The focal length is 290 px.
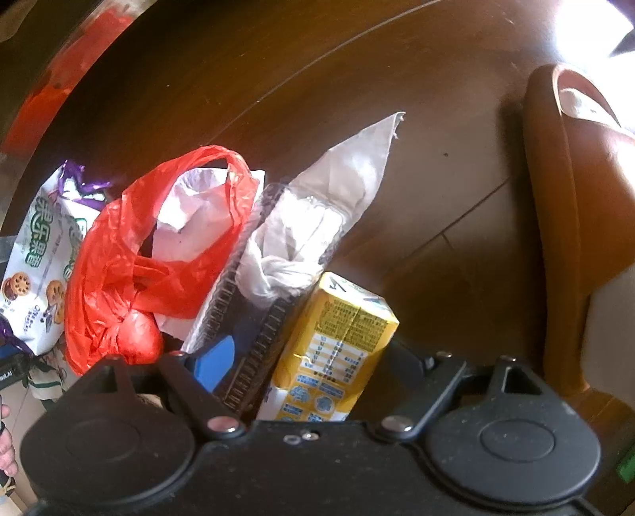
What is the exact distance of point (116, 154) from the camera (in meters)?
0.206

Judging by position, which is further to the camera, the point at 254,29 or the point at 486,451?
the point at 254,29

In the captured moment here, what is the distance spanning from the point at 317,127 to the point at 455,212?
0.107 metres

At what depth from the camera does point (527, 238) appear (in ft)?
0.561

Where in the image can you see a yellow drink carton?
(337,349)

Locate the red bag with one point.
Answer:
(131, 278)

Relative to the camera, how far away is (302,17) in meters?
0.168

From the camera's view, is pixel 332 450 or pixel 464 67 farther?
pixel 464 67

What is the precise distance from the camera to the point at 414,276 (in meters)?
0.188

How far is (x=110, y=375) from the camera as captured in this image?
0.238 feet

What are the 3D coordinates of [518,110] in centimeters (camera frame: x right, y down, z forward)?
(15.5, -12.1, 15.7)

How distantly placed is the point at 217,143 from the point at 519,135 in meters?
0.222

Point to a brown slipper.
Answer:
[575, 206]

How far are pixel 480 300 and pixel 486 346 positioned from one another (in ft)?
0.119

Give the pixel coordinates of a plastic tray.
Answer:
(253, 302)

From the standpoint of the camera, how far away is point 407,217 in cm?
18.3

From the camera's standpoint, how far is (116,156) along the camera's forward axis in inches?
8.11

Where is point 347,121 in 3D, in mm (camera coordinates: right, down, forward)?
(25, -100, 179)

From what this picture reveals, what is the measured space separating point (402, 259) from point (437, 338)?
0.063 meters

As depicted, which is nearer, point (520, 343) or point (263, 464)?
point (263, 464)

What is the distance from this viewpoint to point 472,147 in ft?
0.552
